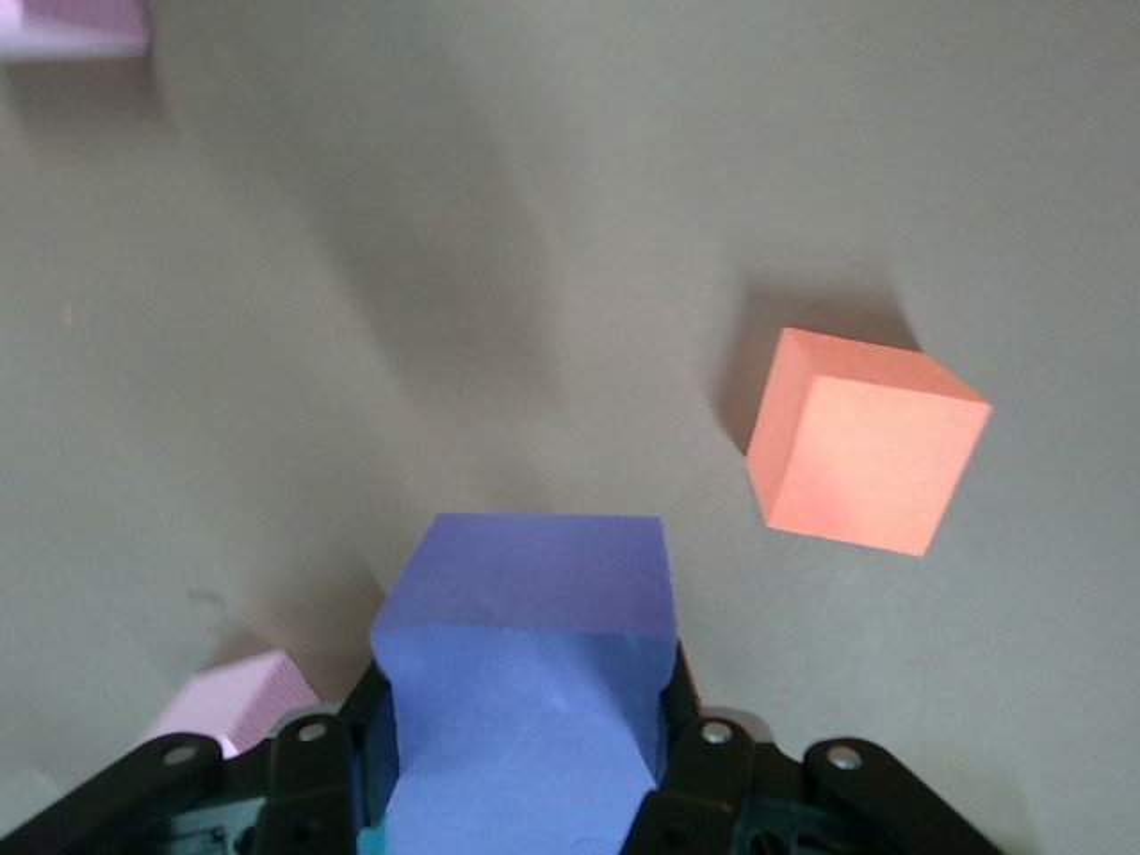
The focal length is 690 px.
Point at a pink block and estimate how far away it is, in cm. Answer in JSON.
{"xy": [232, 704], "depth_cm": 33.9}
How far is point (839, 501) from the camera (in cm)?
24.8
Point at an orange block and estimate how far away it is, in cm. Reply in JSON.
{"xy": [868, 431], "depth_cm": 23.6}
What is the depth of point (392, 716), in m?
0.134
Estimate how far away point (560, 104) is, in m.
0.257
